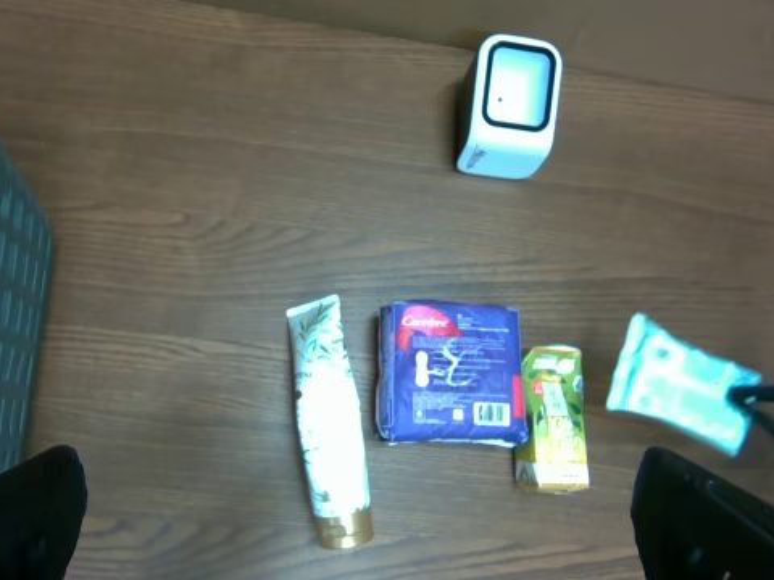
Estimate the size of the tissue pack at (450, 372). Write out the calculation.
Real size ~ 12.6 cm
Opposite edges: (379, 370), (519, 374)
Size in pixels = sqrt((519 - 379)**2 + (374 - 370)**2) = 140 px
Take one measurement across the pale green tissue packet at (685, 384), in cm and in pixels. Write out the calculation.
Real size ~ 7.2 cm
Opposite edges: (671, 424), (699, 349)
Size in pixels = sqrt((699 - 671)**2 + (424 - 349)**2) = 80 px
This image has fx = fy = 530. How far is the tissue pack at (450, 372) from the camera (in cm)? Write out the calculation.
Distance from the camera = focal length * real size / size in pixels = 530 * 12.6 / 140 = 47.7 cm
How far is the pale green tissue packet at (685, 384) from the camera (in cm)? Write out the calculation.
Distance from the camera = focal length * real size / size in pixels = 530 * 7.2 / 80 = 47.7 cm
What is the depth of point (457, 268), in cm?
55.1
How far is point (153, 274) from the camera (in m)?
0.50
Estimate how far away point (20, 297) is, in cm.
40.0
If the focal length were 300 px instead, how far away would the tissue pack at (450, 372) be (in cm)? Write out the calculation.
Distance from the camera = focal length * real size / size in pixels = 300 * 12.6 / 140 = 27.0 cm
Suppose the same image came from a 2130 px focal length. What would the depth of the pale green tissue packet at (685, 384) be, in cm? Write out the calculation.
Distance from the camera = focal length * real size / size in pixels = 2130 * 7.2 / 80 = 191.7 cm
